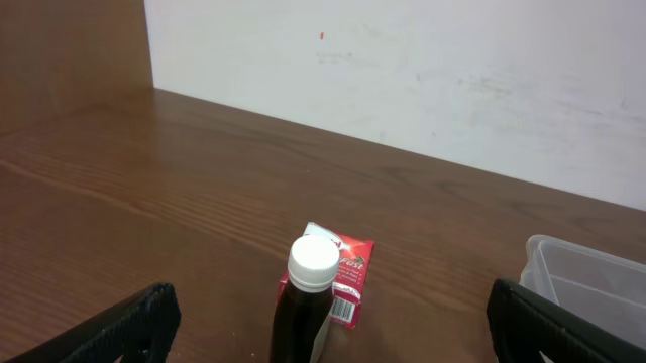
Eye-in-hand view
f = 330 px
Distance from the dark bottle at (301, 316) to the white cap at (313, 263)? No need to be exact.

4 centimetres

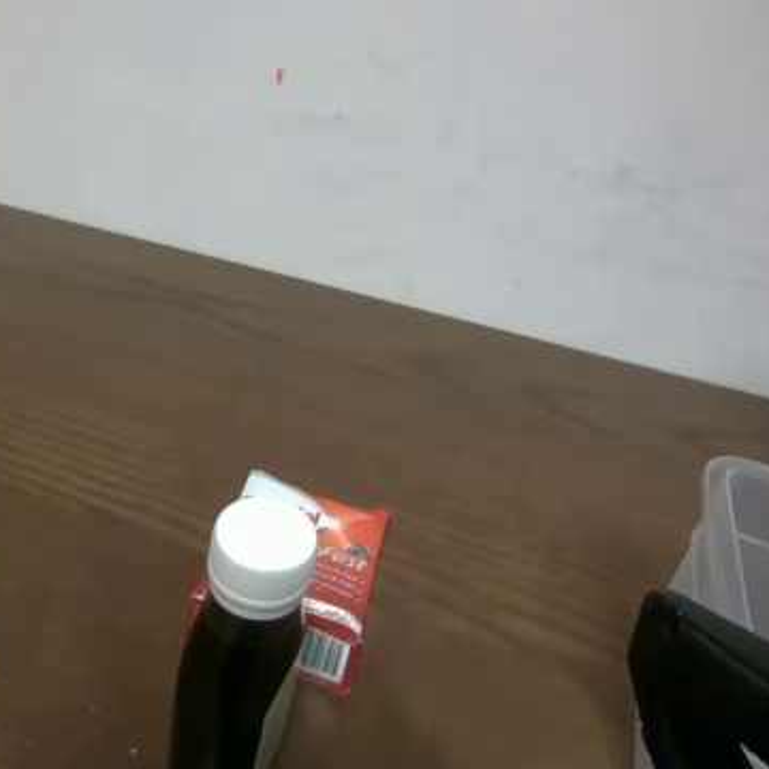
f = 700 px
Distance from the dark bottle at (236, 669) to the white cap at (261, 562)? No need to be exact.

4 centimetres

